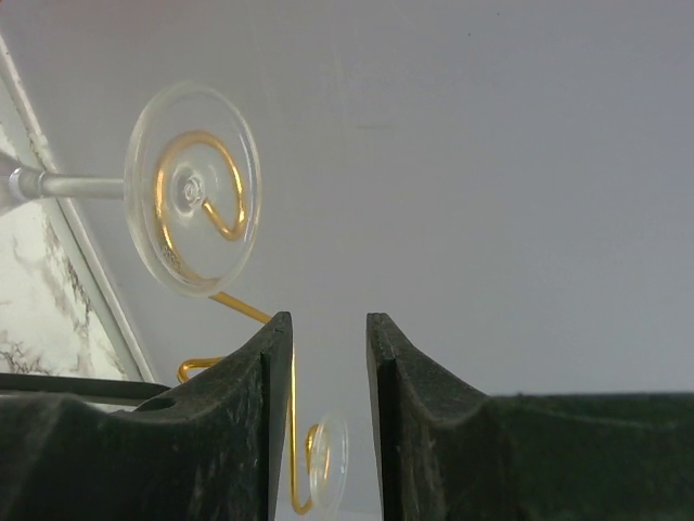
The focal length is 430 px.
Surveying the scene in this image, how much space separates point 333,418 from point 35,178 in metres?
0.418

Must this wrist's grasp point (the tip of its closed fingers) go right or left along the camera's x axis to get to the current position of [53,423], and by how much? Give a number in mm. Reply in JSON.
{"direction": "left", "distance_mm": 16}

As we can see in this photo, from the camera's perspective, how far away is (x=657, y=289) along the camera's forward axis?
0.376 m

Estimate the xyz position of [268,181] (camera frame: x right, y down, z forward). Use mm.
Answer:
(-76, -76, 402)

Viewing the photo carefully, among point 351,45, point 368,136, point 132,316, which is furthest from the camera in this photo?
point 132,316

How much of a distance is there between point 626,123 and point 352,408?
16.01 inches

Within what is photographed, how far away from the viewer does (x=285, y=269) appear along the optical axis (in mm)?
446

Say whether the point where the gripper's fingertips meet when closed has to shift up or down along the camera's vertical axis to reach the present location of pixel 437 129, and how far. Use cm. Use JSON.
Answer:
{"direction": "up", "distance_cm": 12.7}

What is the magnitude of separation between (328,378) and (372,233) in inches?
7.83

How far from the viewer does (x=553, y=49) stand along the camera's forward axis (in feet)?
1.013

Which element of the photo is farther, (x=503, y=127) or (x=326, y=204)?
(x=326, y=204)

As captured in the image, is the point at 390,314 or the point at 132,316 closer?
the point at 390,314

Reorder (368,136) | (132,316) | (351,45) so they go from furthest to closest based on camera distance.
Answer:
1. (132,316)
2. (368,136)
3. (351,45)

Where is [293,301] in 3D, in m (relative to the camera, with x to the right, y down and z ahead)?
(-0.060, 0.042, 0.464)

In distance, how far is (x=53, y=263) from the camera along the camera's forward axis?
420mm

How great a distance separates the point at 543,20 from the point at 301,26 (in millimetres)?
180

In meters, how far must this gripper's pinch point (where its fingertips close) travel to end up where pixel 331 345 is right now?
0.343

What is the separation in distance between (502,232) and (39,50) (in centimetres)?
44.8

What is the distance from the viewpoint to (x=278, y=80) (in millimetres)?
357

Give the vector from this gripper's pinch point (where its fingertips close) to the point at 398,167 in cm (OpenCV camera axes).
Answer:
(5.0, -10.1, 22.3)

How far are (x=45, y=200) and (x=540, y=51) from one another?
462 mm

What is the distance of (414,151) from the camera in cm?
36.3

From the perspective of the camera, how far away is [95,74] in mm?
383

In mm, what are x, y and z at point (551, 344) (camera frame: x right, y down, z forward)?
(202, 82, 424)

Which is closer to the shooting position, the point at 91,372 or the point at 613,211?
the point at 613,211

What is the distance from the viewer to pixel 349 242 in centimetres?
41.7

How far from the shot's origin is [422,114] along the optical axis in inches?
13.69
